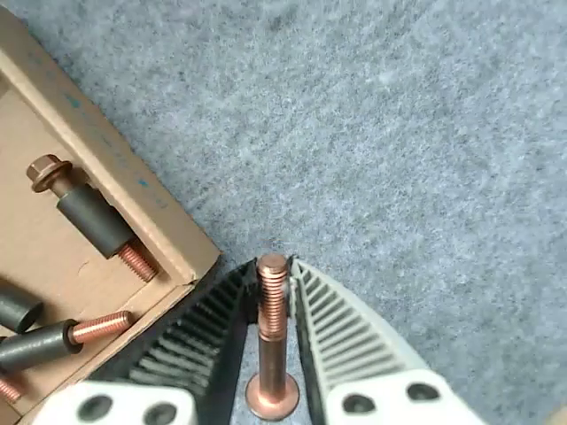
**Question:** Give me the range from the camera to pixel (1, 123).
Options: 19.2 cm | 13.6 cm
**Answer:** 19.2 cm

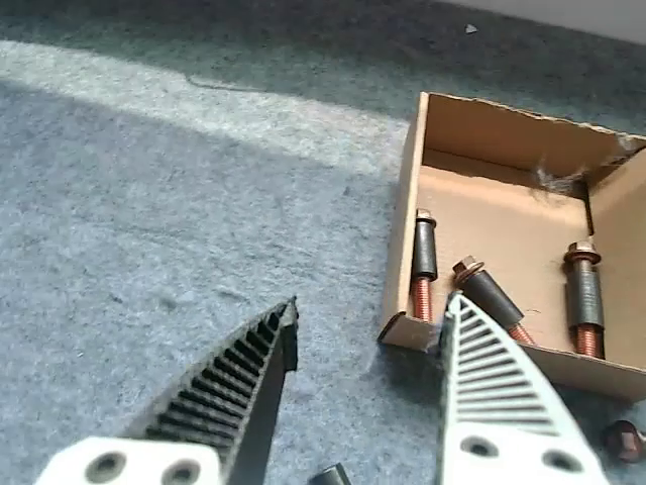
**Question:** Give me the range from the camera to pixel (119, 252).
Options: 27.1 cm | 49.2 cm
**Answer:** 27.1 cm

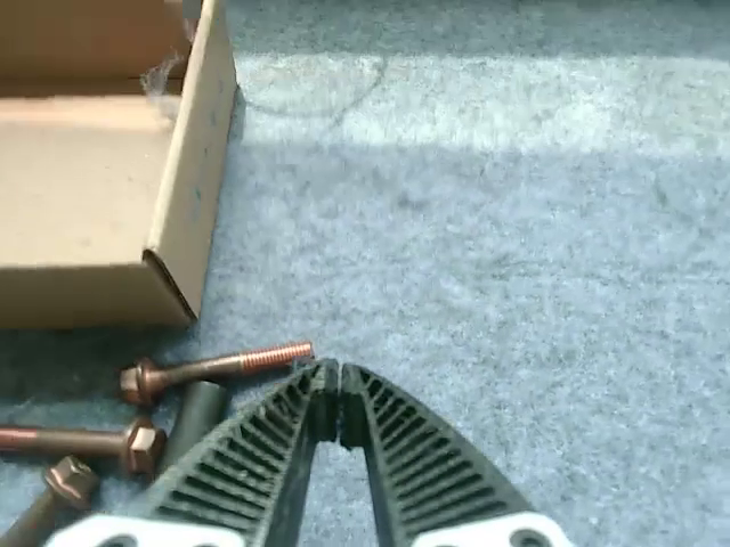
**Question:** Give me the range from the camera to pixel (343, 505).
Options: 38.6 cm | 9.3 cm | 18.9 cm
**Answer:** 18.9 cm

